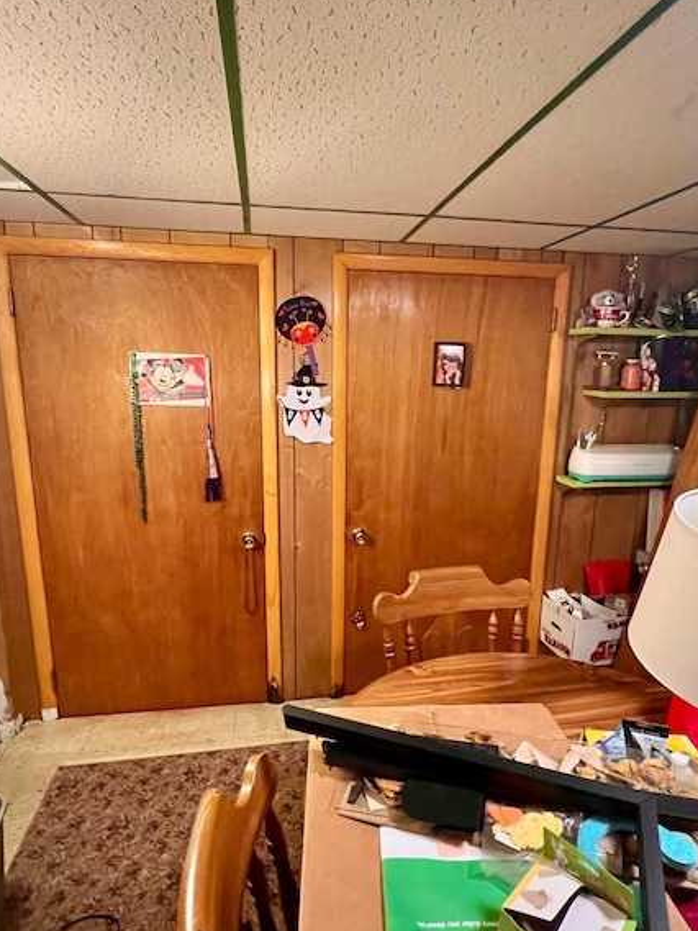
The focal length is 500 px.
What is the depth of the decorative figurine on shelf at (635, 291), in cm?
222.9
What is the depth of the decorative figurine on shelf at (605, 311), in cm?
216.6
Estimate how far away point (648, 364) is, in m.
2.236
